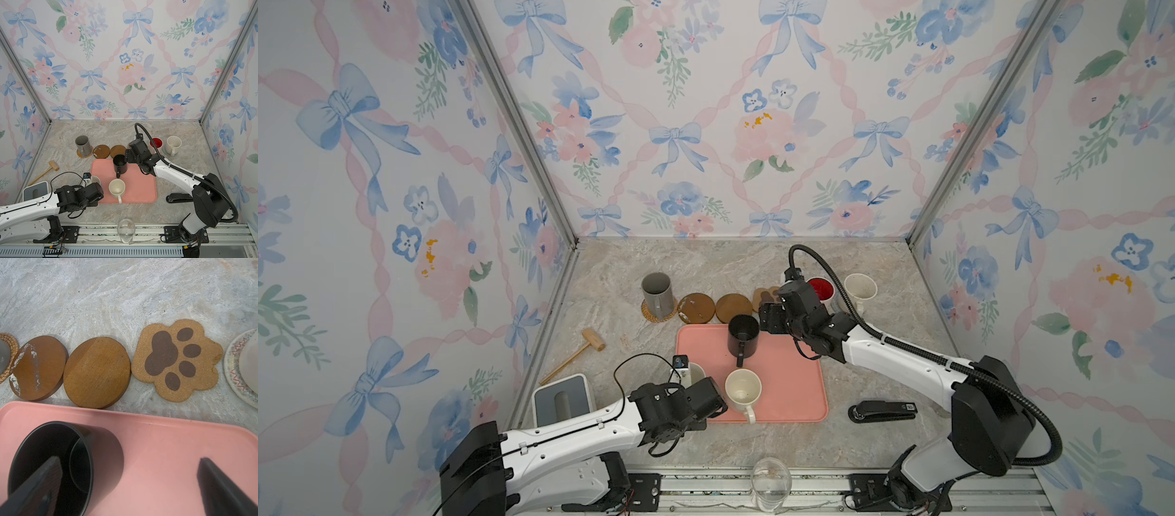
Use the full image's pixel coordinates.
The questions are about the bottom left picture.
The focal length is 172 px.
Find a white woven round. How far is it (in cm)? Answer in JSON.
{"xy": [234, 372], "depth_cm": 22.0}
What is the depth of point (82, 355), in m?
0.277
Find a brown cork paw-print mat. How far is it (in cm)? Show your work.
Location: (178, 359)
Edge pixels: (170, 401), (183, 319)
Span in pixels = sqrt((183 - 170)**2 + (401 - 319)**2) = 83 px
Physical span ~ 11.8 cm
Depth = focal length * physical span / span in pixels = 172 * 11.8 / 83 = 24.5 cm
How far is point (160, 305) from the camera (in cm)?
28.6
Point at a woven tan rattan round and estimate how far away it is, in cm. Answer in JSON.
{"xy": [11, 344], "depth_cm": 33.0}
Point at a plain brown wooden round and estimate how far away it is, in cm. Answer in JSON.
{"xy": [96, 372], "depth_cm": 26.1}
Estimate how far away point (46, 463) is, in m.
0.086
